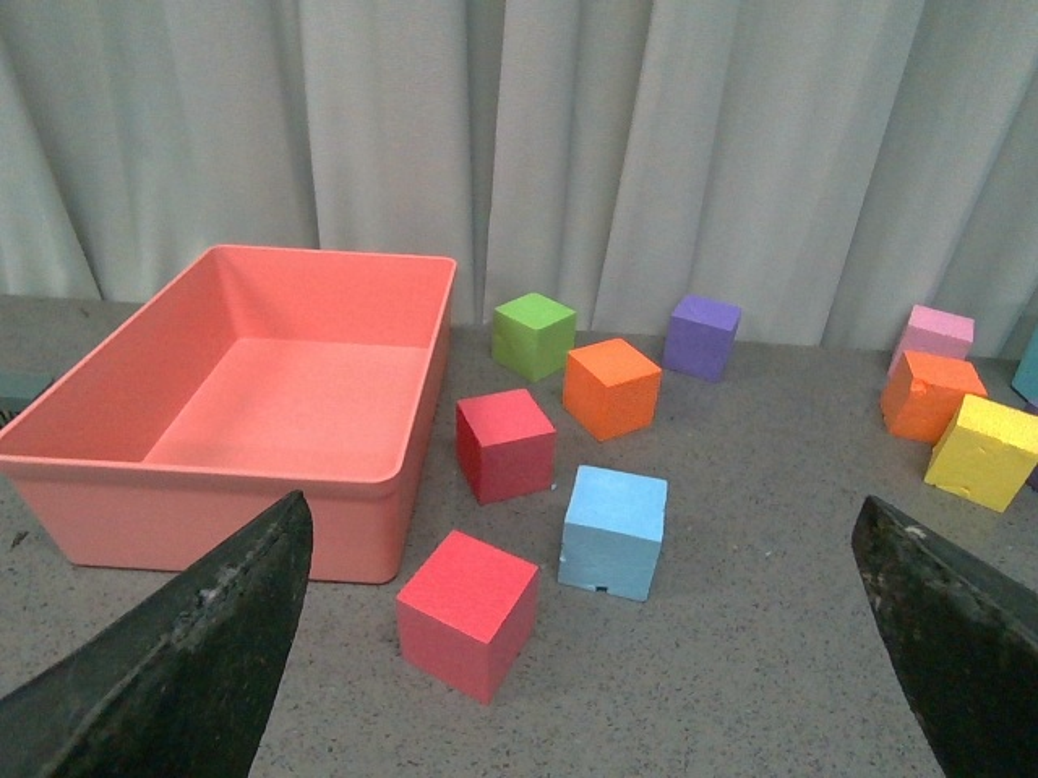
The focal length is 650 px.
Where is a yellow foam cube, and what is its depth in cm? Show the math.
Pixel: (985, 454)
Opposite edges: (968, 498), (1005, 407)
Size in the image = sqrt((1005 - 968)^2 + (498 - 407)^2) = 98 px
Actual size: about 8.0 cm
Distance = focal length * actual size / size in the image = 650 * 8.0 / 98 = 53.1 cm
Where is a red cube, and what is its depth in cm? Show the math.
Pixel: (466, 608)
Opposite edges: (431, 672), (501, 550)
Size in the image = sqrt((501 - 431)^2 + (672 - 550)^2) = 141 px
Actual size: about 8.0 cm
Distance = focal length * actual size / size in the image = 650 * 8.0 / 141 = 36.9 cm
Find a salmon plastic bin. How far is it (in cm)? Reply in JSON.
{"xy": [279, 371], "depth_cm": 64.4}
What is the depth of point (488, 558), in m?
0.379
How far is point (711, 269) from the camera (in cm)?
72.0
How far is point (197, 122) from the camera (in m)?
0.629
